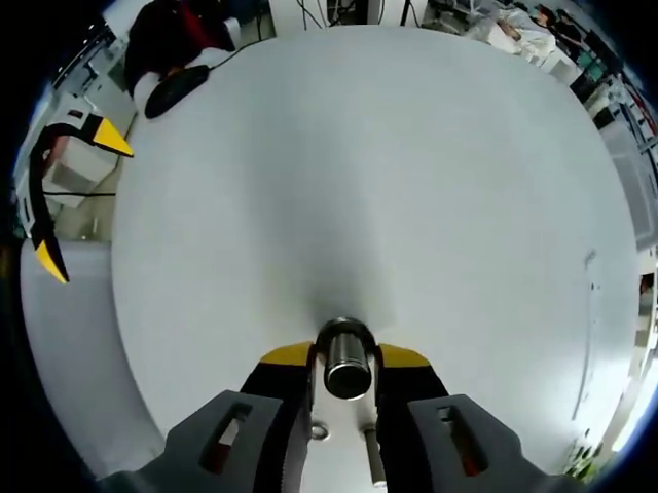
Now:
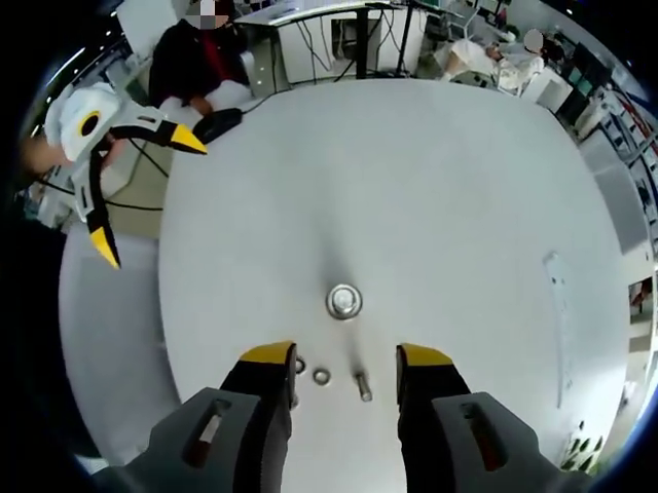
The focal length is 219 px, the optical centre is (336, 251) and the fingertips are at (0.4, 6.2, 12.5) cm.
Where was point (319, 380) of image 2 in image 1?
[315, 434]
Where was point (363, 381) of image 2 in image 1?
[372, 438]
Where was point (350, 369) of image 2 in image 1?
[356, 422]
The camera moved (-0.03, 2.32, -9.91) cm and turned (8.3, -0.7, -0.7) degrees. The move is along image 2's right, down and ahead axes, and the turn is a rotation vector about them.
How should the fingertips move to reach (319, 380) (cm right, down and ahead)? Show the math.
Match in image 1: (315, 434)
Lens distortion: too large to triangulate
Depth ~ 20.2 cm
Right of the camera ~ -1.8 cm
Down from the camera ~ 13.6 cm
From the fingertips = (right, down, depth) - fingertips = (-1.8, 13.6, 20.2) - (0.4, 6.2, 12.5) = (-2.2, 7.4, 7.7) cm
Between the fingers? no
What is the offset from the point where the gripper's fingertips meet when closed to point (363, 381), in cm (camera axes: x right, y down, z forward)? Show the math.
Match in image 1: (372, 438)
Lens distortion: too large to triangulate
Depth ~ 17.8 cm
Right of the camera ~ 2.5 cm
Down from the camera ~ 12.2 cm
From the fingertips = (right, down, depth) - fingertips = (2.5, 12.2, 17.8) - (0.4, 6.2, 12.5) = (2.1, 6.0, 5.3) cm
Between the fingers? no
